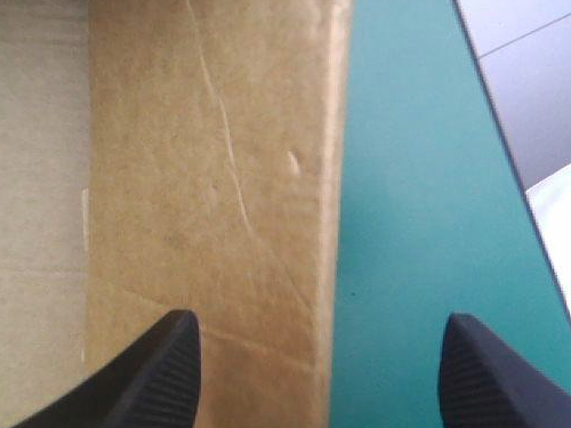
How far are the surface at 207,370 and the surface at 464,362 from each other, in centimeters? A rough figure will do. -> approximately 7 centimeters
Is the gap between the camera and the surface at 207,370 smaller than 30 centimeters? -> yes
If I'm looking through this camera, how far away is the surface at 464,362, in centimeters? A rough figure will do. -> approximately 10 centimeters
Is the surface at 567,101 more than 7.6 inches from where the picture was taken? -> yes
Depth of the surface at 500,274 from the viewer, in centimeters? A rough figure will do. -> approximately 22 centimeters
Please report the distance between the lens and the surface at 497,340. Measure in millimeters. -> approximately 104 millimeters
